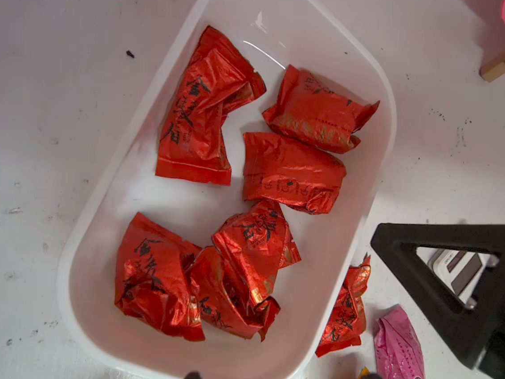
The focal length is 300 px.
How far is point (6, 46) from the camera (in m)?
0.18
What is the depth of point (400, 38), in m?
0.32
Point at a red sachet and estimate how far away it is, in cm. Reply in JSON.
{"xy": [313, 115], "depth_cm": 22.8}
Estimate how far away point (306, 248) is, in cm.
26.5
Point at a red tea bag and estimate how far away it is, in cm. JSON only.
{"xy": [292, 174], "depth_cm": 23.0}
